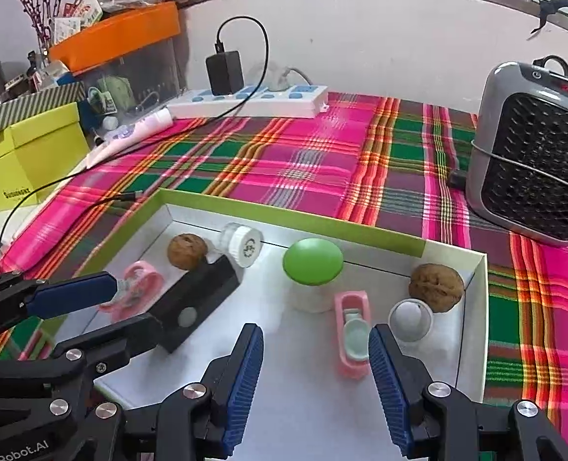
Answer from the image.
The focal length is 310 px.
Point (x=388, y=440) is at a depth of 11.4 centimeters.
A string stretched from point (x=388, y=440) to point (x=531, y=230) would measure 18.7 centimeters.
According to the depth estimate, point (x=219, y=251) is 18.2 centimeters from the camera.
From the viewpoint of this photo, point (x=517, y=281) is 16.7 centimeters away.
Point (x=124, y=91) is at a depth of 47.2 centimeters.
